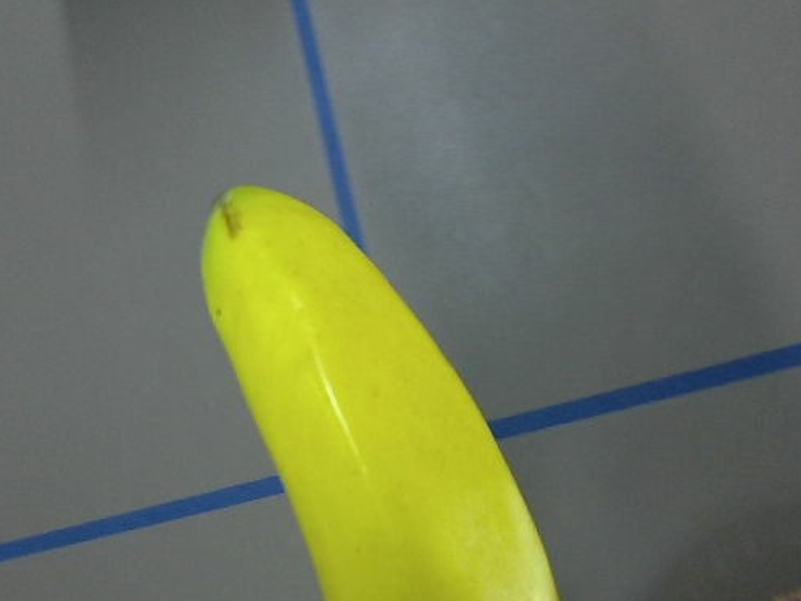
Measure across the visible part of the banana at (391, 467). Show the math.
True span ≈ 4.3 cm
Edge pixels: (292, 505), (488, 432)
Span in pixels = √((488 - 292)² + (505 - 432)²) = 209 px
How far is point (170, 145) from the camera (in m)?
0.477
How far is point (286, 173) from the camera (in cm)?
45.0
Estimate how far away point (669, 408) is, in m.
0.364
